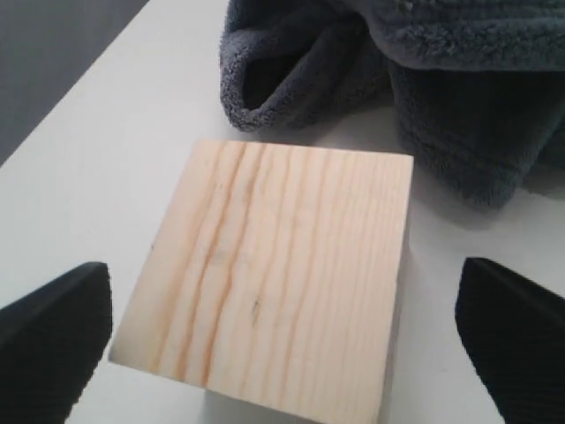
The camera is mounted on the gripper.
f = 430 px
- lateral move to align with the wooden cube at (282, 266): 0.1 centimetres to the left
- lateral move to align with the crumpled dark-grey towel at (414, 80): 5.9 centimetres to the right
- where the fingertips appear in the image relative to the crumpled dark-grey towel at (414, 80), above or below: below
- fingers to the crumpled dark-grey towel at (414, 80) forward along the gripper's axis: 10.1 centimetres
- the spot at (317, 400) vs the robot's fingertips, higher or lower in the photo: lower
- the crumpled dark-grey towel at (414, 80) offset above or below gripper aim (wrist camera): 5.0 centimetres up
